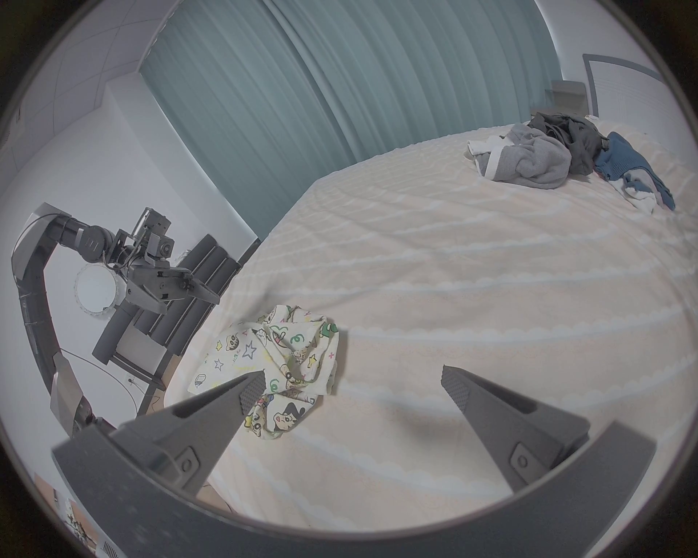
Say the depth of the surface at (x=477, y=131). Roughly is fine.
Answer: 2 feet
what is the distance from camera to the surface at (x=221, y=276) minus the distance to the surface at (x=336, y=323)
Roughly is fine.
Answer: 5 feet
Has the surface at (x=197, y=211) got more than 10 feet of space between it and the camera? Return a boolean.
Answer: False
Is the surface at (x=185, y=315) at a shallower depth than the surface at (x=485, y=214)? Return a boolean.
Answer: False
